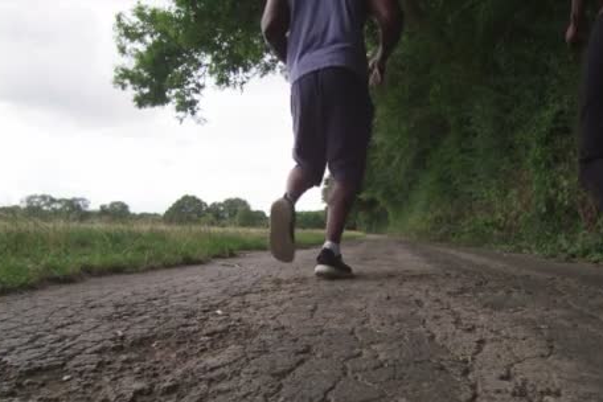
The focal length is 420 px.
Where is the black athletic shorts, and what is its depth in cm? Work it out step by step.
Position in the image: (332, 123)
Edges: (328, 68), (337, 180)
Size in pixels = √((337 - 328)² + (180 - 68)²) = 112 px
True size ≈ 50.2 cm
Depth = focal length × true size / size in pixels = 420 × 50.2 / 112 = 188.2 cm
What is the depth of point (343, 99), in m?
1.82
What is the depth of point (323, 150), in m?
1.95
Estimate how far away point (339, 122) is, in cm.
184.6
